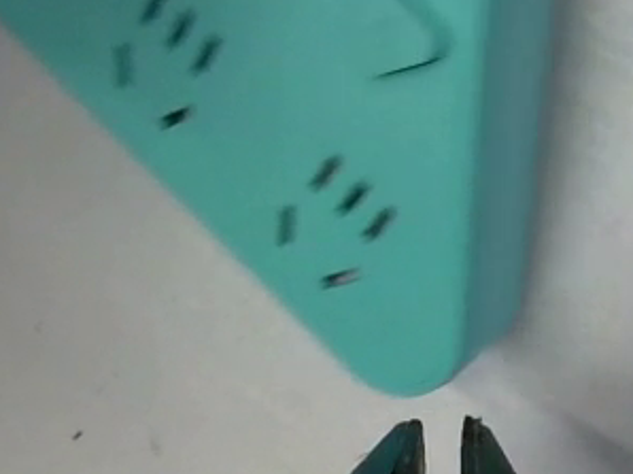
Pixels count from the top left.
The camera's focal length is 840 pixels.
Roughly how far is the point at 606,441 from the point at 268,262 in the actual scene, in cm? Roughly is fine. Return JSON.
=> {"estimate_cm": 8}
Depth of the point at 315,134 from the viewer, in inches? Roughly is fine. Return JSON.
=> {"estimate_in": 6}
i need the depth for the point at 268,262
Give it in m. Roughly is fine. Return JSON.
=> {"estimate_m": 0.16}
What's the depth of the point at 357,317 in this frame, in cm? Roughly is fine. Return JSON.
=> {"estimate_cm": 15}
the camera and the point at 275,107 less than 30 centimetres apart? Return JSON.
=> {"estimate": true}
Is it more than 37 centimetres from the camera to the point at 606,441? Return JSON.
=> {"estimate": false}
